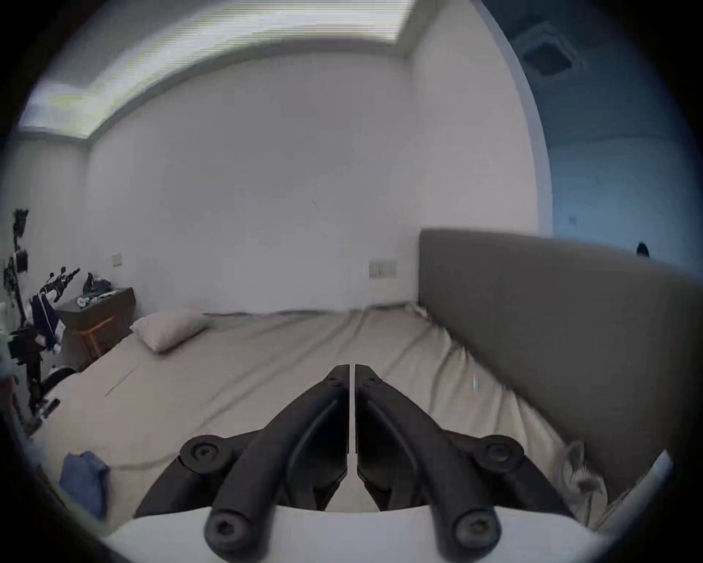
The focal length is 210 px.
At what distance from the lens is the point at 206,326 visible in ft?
3.35

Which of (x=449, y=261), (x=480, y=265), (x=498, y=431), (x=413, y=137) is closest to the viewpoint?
(x=498, y=431)

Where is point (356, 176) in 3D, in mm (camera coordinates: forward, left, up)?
(1140, -28, 631)

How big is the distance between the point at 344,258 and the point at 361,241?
0.14 meters

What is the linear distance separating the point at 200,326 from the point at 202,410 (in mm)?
654

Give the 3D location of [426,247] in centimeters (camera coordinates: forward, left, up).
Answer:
(118.1, -44.7, 20.8)

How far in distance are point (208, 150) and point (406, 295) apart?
166.4cm

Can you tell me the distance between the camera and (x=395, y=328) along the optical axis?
1066mm

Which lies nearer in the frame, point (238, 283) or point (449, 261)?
point (449, 261)

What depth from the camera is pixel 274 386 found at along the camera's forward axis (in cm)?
64.5

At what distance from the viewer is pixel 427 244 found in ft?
3.80

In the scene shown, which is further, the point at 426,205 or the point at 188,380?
the point at 426,205

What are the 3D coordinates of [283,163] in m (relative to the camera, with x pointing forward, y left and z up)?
(1.076, 0.406, 0.710)

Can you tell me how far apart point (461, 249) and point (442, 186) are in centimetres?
42.0

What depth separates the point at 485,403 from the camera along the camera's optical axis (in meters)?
0.50

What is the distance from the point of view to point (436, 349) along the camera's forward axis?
83.3 cm

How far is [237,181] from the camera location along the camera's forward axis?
1.06 metres

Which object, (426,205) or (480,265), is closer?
(480,265)

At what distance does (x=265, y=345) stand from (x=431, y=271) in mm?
964

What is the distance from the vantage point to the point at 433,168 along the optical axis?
3.484 feet

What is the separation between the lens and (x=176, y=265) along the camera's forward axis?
1.12 meters

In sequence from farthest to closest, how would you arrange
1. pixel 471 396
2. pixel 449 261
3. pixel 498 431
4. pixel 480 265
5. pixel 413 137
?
1. pixel 413 137
2. pixel 449 261
3. pixel 480 265
4. pixel 471 396
5. pixel 498 431

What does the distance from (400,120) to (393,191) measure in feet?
1.65
